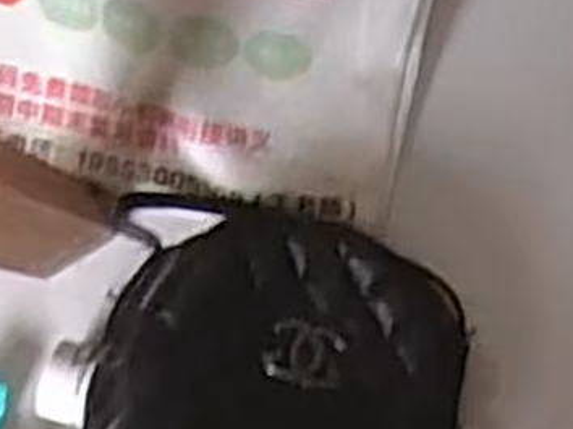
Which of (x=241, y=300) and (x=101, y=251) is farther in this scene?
(x=101, y=251)

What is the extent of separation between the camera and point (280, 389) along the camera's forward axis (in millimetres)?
598

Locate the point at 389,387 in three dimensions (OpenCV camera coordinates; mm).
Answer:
(50, 84, 606)

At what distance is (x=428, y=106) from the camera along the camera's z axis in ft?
2.168

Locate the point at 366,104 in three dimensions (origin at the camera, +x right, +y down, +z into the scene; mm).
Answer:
(41, -57, 646)

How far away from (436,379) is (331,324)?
59 mm

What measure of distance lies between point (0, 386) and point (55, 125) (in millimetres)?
137

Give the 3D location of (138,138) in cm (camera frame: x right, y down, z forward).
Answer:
(-7.5, -3.9, 65.4)

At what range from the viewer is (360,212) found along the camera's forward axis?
64.9cm

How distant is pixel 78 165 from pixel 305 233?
0.429 feet

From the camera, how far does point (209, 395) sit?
0.589m

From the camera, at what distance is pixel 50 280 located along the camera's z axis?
0.669 metres

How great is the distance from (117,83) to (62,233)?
93 millimetres

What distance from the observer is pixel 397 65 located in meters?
0.648

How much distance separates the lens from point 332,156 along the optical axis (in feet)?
2.117

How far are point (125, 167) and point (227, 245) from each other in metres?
0.082

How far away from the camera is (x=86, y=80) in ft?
2.154

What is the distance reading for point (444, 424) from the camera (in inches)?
24.10

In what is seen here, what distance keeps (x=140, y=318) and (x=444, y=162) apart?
185 mm
